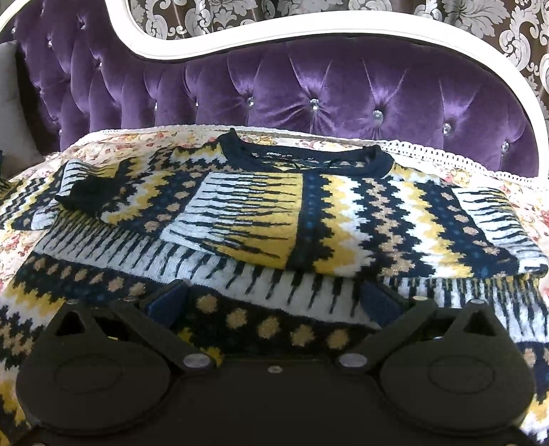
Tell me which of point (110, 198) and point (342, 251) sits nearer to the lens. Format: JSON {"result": "point (342, 251)"}
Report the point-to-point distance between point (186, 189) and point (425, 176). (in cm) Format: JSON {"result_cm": 23.1}
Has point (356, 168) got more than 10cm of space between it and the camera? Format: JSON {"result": true}
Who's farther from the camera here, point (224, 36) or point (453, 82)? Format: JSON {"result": "point (224, 36)"}
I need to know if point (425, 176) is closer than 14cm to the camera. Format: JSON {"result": false}
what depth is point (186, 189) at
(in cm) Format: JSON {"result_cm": 21.4}
